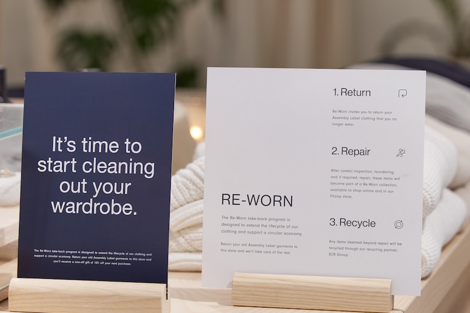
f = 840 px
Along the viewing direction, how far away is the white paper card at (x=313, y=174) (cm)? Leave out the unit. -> 81.6
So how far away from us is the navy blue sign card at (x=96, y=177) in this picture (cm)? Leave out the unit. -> 81.4
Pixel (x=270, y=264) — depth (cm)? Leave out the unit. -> 81.8
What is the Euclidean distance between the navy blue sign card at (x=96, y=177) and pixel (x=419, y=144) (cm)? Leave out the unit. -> 31.2
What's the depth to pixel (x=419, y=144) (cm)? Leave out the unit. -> 80.5
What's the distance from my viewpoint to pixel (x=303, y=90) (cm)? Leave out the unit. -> 81.9
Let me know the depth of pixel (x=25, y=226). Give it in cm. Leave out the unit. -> 81.0
